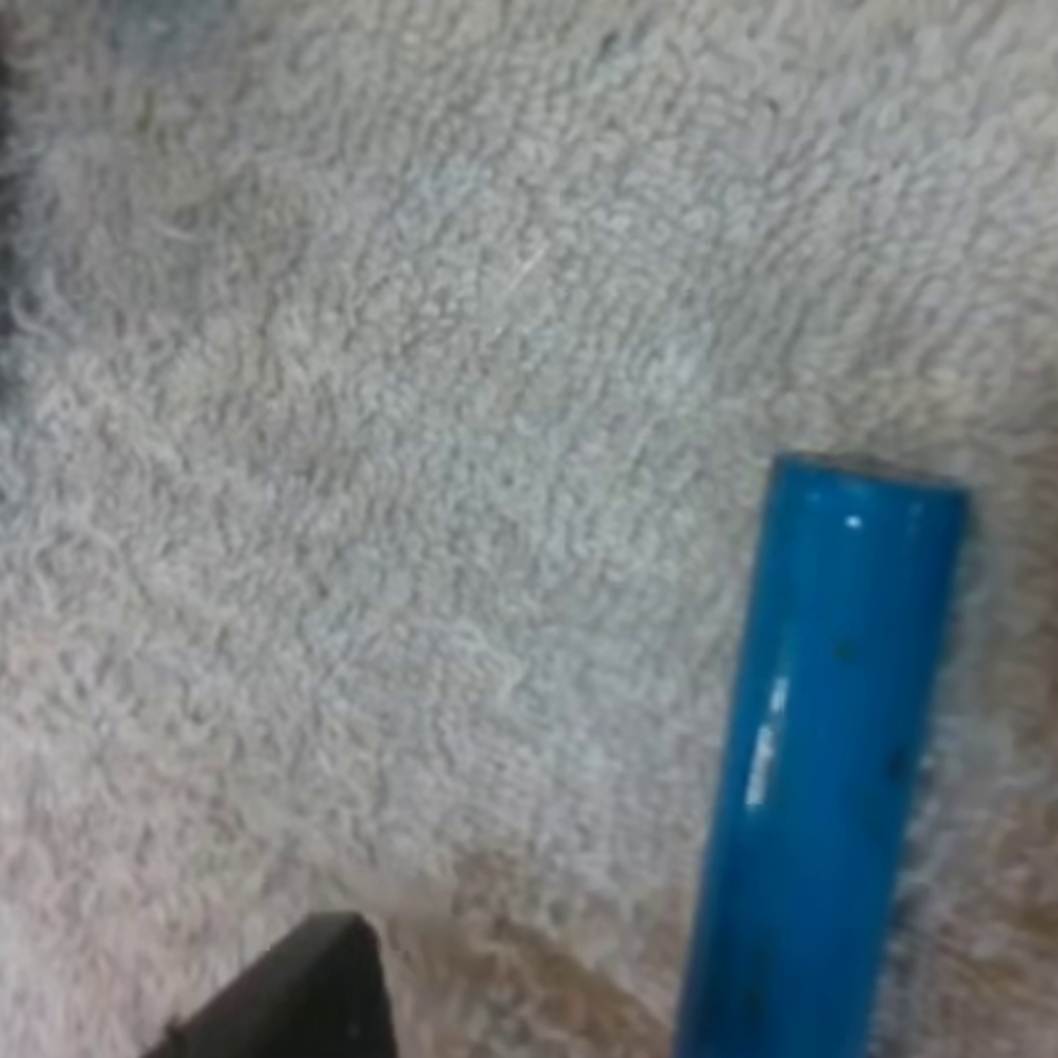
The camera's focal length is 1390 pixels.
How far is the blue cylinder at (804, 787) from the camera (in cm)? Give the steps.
Real size ≈ 1.7 cm
Opposite edges: (724, 773), (908, 806)
Size in pixels = √((908 - 724)² + (806 - 773)²) = 187 px
Depth = focal length × real size / size in pixels = 1390 × 1.7 / 187 = 12.6 cm
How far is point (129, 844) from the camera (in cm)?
15.8
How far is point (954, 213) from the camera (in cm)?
12.6
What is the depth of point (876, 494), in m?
0.116
